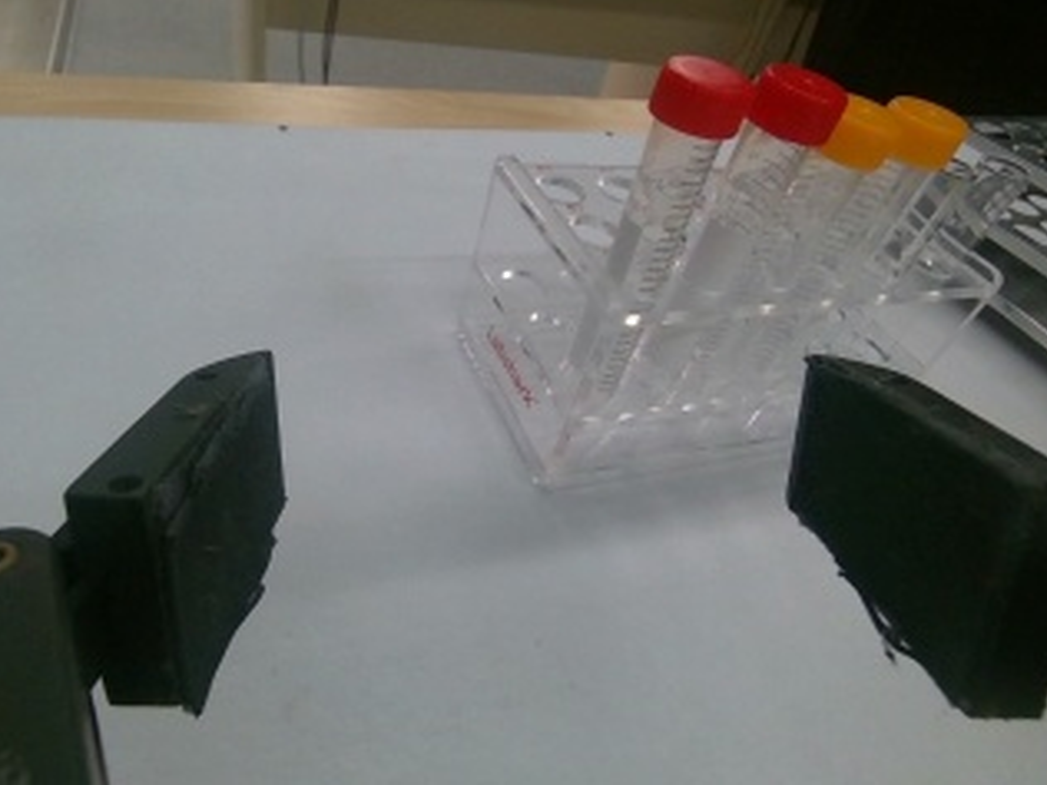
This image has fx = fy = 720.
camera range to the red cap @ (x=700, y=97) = 15.3 cm
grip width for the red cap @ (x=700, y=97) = 2.0 cm
